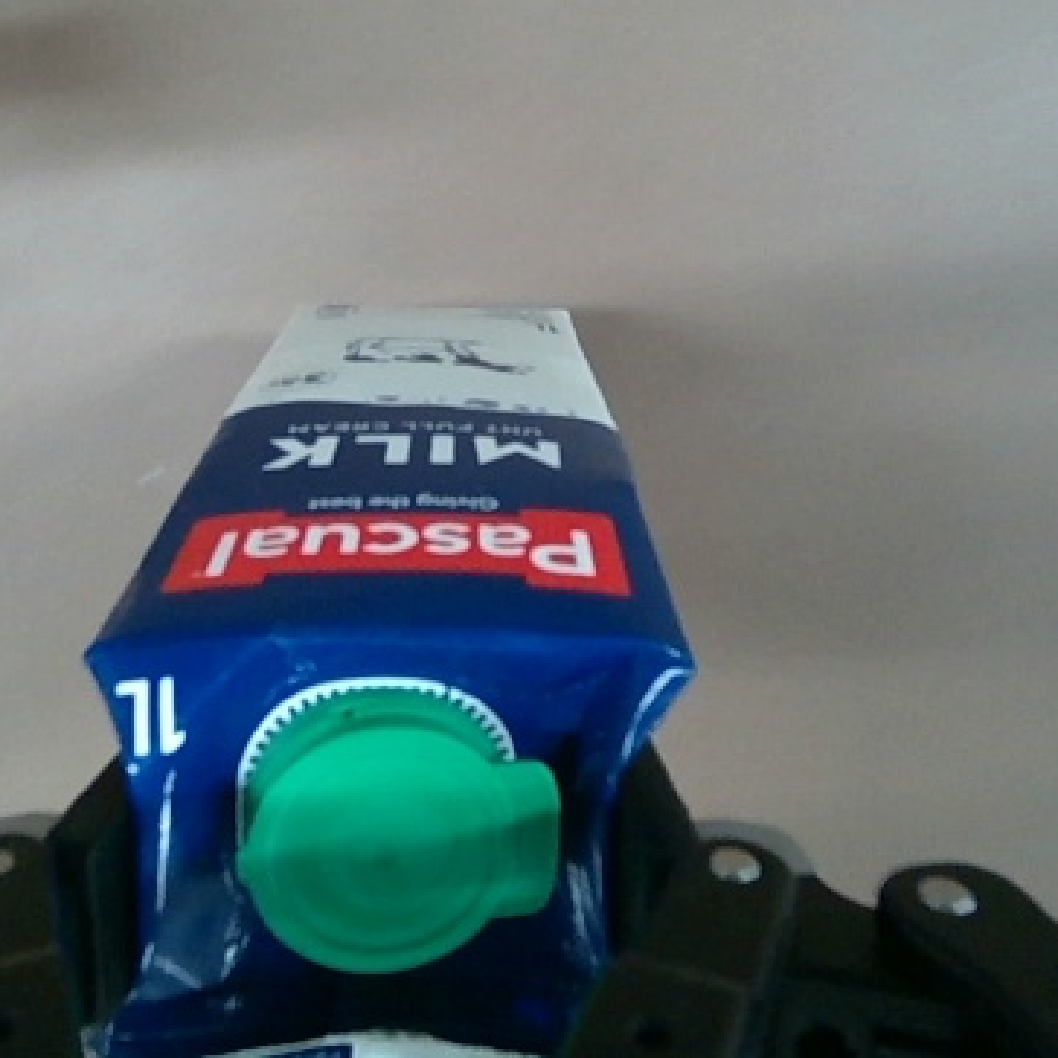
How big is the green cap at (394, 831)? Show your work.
True size ≈ 3.2 cm
Edges: (248, 831), (556, 831)
Apparent size = 556 - 248 = 308 px
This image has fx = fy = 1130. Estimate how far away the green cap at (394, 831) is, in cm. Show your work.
Depth = focal length · true size / apparent size = 1130 · 3.2 / 308 = 11.7 cm
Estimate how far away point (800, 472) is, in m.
0.38
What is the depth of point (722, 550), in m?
0.39
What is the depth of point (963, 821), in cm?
39.5
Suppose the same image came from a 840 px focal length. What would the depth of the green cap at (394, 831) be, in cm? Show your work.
Depth = focal length · true size / apparent size = 840 · 3.2 / 308 = 8.7 cm
